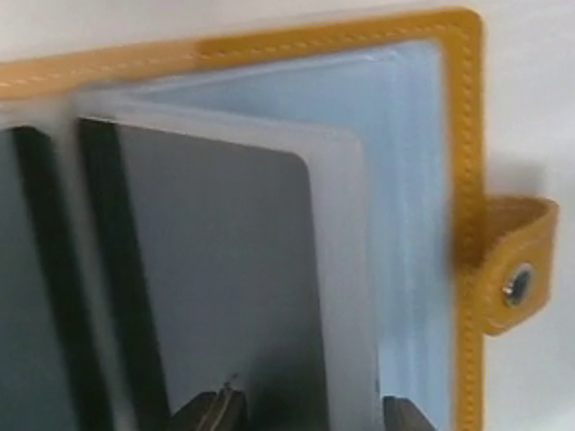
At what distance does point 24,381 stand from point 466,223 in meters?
0.101

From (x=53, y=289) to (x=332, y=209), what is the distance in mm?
66

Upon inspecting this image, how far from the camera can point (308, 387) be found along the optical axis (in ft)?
0.458

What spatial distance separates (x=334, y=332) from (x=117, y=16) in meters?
0.070

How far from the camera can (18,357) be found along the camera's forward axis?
166 millimetres

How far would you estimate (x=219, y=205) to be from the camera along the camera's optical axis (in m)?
0.142

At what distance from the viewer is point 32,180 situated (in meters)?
0.159

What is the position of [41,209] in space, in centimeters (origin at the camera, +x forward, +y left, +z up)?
(16.1, 4.5, 0.1)

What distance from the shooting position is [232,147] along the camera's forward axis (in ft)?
0.446

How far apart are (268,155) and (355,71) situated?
0.146 ft

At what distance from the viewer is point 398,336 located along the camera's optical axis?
0.191m

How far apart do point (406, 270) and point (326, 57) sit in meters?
0.049

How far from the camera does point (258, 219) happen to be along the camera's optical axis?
137 millimetres

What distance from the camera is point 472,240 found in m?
0.190

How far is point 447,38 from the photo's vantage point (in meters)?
0.177

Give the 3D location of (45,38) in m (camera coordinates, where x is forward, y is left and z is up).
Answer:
(0.155, 0.042, 0.030)

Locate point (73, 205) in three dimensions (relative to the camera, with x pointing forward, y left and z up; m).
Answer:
(0.163, 0.040, 0.001)

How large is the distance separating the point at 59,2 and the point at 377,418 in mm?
90

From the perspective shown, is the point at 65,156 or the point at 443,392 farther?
the point at 443,392
